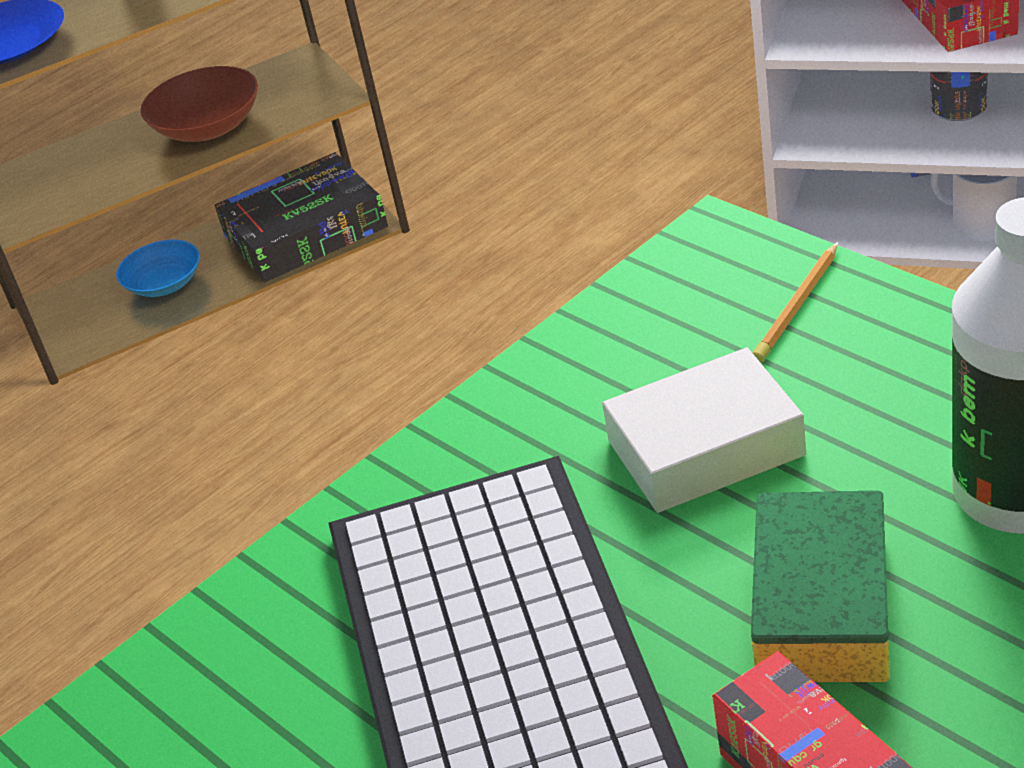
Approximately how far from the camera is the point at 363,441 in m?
2.279

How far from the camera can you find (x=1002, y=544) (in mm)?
866

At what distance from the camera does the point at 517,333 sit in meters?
2.401

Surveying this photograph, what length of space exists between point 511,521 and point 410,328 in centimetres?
155.2

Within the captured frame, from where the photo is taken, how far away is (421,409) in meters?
2.310

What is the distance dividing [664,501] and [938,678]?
176 mm

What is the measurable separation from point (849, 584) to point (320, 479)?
1.475 meters

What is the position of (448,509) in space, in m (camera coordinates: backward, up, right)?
(-0.929, -0.067, -0.034)

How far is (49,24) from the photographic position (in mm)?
2305

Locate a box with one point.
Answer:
[704, 429]

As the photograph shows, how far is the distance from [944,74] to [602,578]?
5.211ft

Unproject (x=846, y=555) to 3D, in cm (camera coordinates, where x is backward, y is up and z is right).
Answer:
(-83.1, -8.2, 15.9)

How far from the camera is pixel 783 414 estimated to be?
920 mm

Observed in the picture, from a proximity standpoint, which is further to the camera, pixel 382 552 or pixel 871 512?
pixel 382 552

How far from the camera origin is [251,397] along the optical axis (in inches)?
93.99

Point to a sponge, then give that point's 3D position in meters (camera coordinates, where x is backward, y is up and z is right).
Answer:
[822,584], at (-0.820, -0.094, 0.146)

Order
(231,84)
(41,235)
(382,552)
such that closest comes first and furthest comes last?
(382,552) < (41,235) < (231,84)

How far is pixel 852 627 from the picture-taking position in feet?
2.615

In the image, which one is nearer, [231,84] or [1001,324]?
[1001,324]
